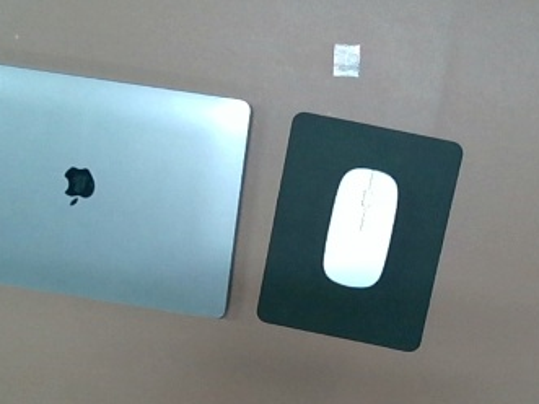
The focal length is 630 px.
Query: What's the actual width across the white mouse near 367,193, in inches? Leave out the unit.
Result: 2.3
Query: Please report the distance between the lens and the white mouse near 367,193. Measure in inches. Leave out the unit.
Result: 23.6
